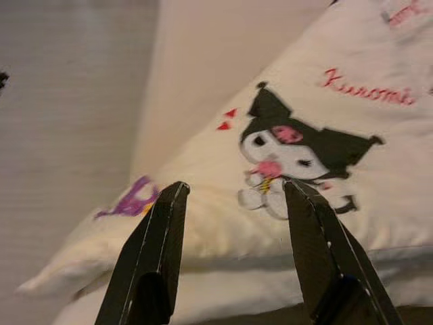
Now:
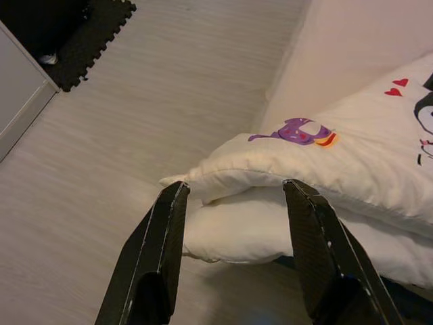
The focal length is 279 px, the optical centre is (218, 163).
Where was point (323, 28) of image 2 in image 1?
[170, 68]
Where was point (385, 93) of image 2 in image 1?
[217, 129]
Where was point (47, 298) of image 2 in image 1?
out of view
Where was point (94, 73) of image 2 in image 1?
out of view
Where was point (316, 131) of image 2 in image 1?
[149, 194]
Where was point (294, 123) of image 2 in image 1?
[134, 189]
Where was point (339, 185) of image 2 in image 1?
hidden
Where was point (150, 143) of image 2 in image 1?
[55, 217]
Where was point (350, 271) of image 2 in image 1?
on the gripper
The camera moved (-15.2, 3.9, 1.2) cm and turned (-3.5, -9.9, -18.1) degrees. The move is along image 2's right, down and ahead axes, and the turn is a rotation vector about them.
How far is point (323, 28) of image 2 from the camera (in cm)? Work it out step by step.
Same point in image 1: (170, 68)
Lens distortion: small
Without the rotation = (170, 68) rotated by (3.5, 9.9, 18.1) degrees = (252, 46)
Parallax in x = 252 − 323 = -71 px
Pixels from centre = 252 − 218 = 34 px
Depth = (focal length × move right − pixels from centre × move ahead) / parallax = (279 × (-15.2) − 34 × 1.2) / (-71) = (-4240.8 − 40.8) / (-71) = -4281.6 / (-71) = 60.3 cm
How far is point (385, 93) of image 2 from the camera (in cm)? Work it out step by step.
Same point in image 1: (217, 129)
Lens distortion: small
Without the rotation = (217, 129) rotated by (3.5, 9.9, 18.1) degrees = (279, 120)
Parallax in x = 279 − 385 = -106 px
Pixels from centre = 279 − 218 = 61 px
Depth = (focal length × move right − pixels from centre × move ahead) / parallax = (279 × (-15.2) − 61 × 1.2) / (-106) = (-4240.8 − 73.2) / (-106) = -4314 / (-106) = 40.7 cm
